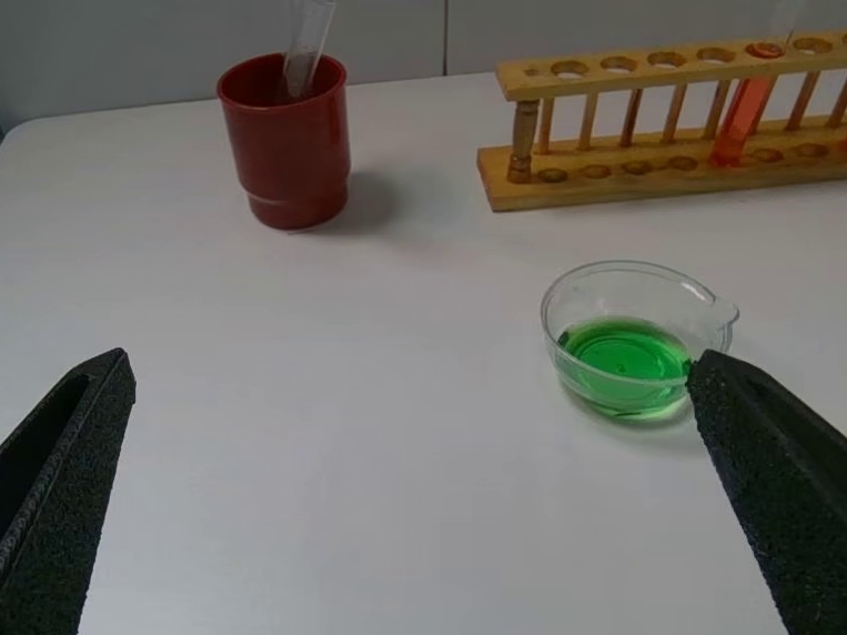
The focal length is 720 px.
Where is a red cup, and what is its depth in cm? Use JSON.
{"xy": [288, 134], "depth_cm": 43.6}
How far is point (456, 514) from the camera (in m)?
0.327
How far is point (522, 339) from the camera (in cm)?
40.0
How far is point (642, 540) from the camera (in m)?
0.311
